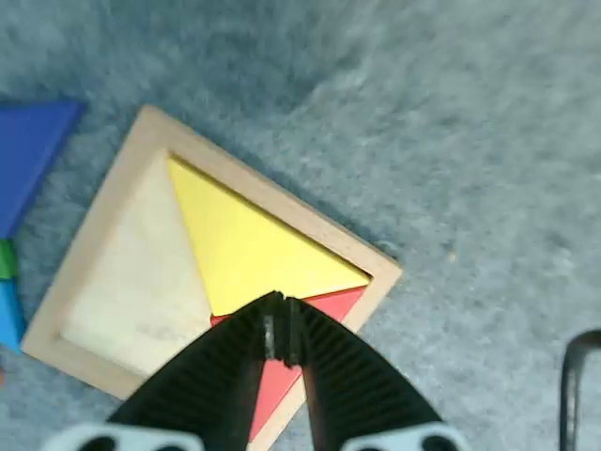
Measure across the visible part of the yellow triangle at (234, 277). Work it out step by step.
True span ≈ 5.0 cm
Endpoints: (212, 314), (272, 216)
Span in the image = √((272 − 212)² + (314 − 216)²) = 115 px
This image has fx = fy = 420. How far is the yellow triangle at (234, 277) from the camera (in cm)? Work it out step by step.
Depth = focal length × true span ÷ span in the image = 420 × 5.0 ÷ 115 = 18.3 cm
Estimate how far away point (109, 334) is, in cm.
19.1
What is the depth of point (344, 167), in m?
0.17
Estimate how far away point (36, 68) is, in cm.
15.8
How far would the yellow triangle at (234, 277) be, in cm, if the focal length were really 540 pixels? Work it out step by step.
Depth = focal length × true span ÷ span in the image = 540 × 5.0 ÷ 115 = 23.5 cm
